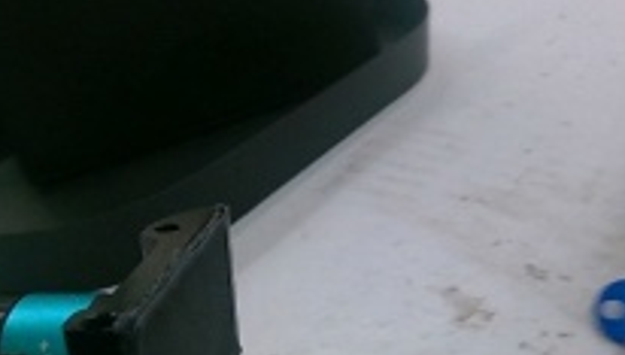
Does the camera see the surface at x=138, y=311 from a shorter distance than the surface at x=565, y=80?
yes
Estimate the camera's range to the surface at x=271, y=116. (in inches)
approx. 13.7 inches
distance from camera to the surface at x=138, y=53? (in inches)
approx. 12.2 inches
I'd like the distance from the camera to the surface at x=584, y=207. (in inches)
approx. 10.0 inches
Quick sanity check: the surface at x=362, y=350 more than 6.1 inches out from the camera?
yes
For the log: distance between the surface at x=138, y=311 and the surface at x=584, y=207? (in inches)
approx. 8.6 inches
